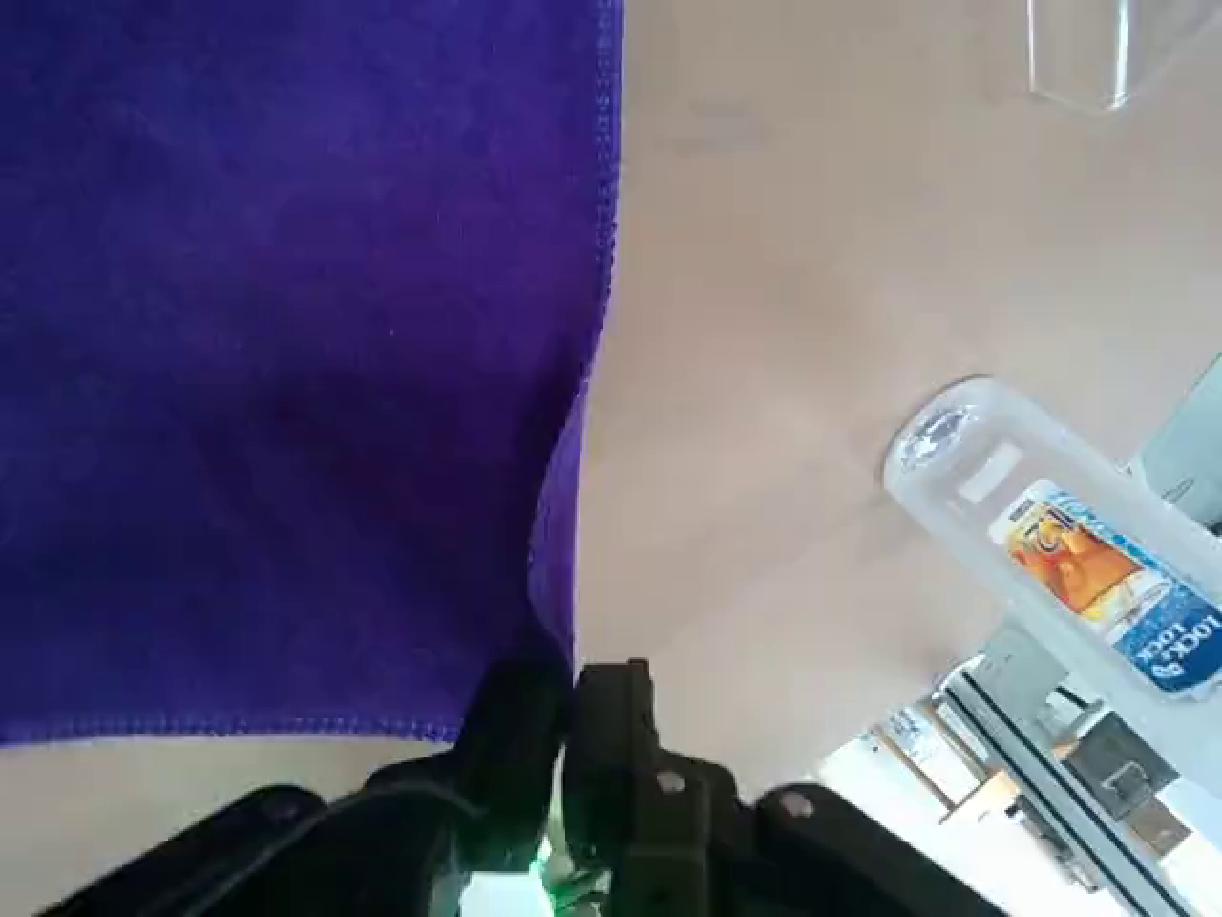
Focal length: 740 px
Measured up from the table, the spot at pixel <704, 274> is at 0 inches.
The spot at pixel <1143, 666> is 6 inches above the table.
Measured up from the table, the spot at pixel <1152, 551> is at 5 inches.
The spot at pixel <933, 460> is 1 inch above the table.
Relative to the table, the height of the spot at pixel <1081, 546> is 4 inches.
